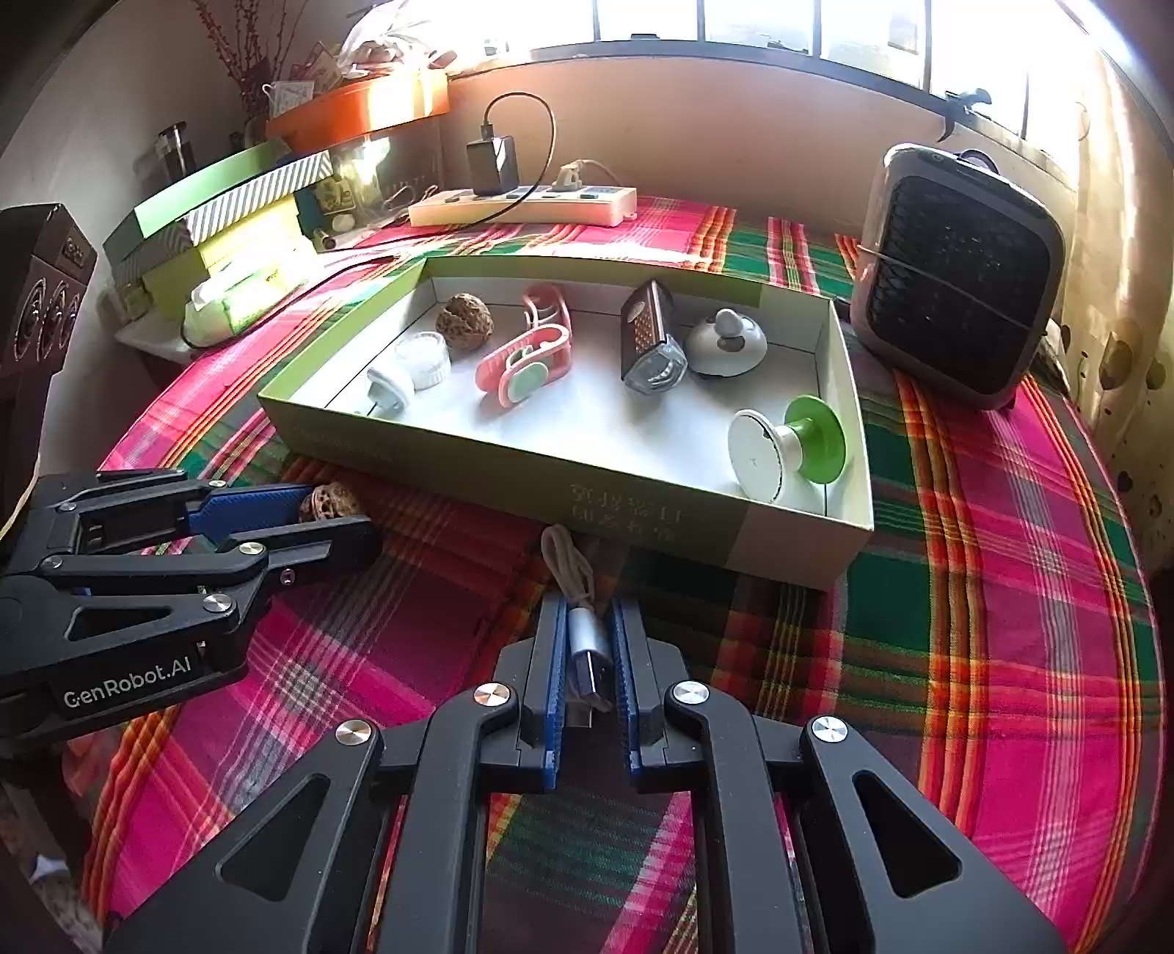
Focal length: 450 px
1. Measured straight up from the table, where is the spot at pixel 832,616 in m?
0.000
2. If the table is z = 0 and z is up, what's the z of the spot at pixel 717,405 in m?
0.000
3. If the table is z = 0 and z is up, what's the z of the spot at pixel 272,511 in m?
0.024
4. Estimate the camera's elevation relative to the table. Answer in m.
0.126
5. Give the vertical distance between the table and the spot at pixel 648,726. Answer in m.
0.044
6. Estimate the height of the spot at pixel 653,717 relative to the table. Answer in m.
0.043
